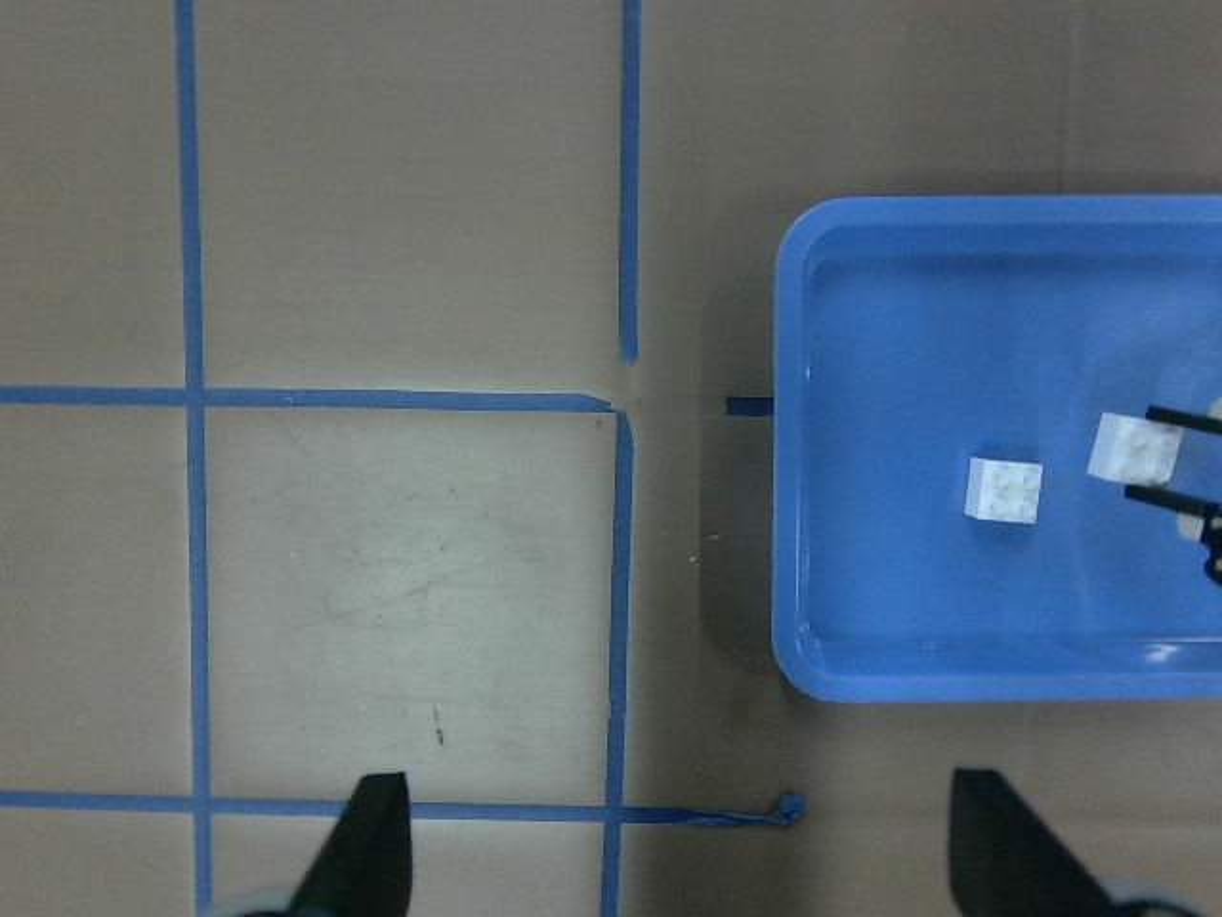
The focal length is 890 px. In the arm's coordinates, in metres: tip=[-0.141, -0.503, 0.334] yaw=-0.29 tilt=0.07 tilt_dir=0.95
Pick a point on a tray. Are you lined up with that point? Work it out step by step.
Tray: pixel (896, 633)
Spot straight below the gripper: (629, 533)
Gap right in the picture ≈ 0.152 m
Gap up in the picture ≈ -0.061 m
Picture right, in the arm's axes = (cos(yaw), sin(yaw)) = (cos(-0.29), sin(-0.29)) = (0.958, -0.286)
Picture up, in the arm's axes = (-sin(yaw), cos(yaw)) = (0.286, 0.958)
Move = gap right × picture right + gap up × picture up = 0.152 × (0.958, -0.286) + (-0.061) × (0.286, 0.958) = (0.128, -0.102) m
Goal = tip + move = (-0.141, -0.503) + (0.128, -0.102) = (-0.013, -0.605) m
Distance to move = √(0.128² + (-0.102)²) = 0.164 m
Lined up (within 0.02 m)? 0.164 ≥ 0.02, so no
